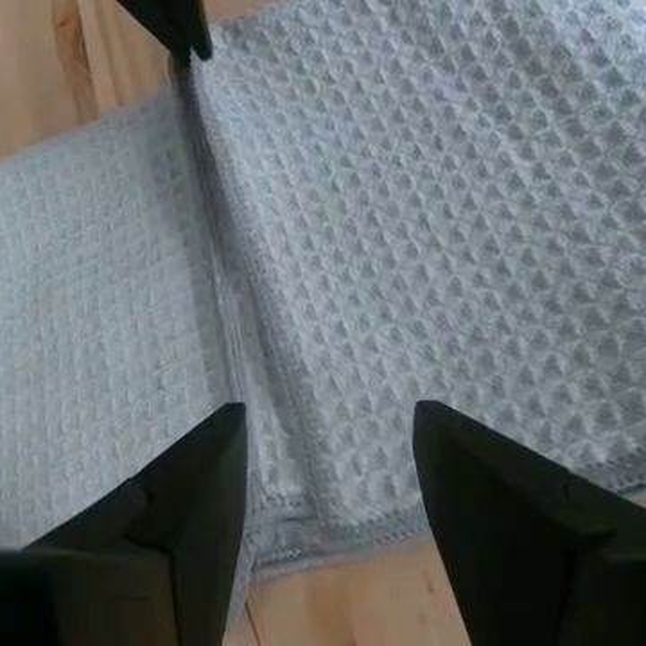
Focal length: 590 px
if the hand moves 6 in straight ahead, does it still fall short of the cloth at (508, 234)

No.

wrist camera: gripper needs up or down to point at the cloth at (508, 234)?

Up.

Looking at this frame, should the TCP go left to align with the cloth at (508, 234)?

No.

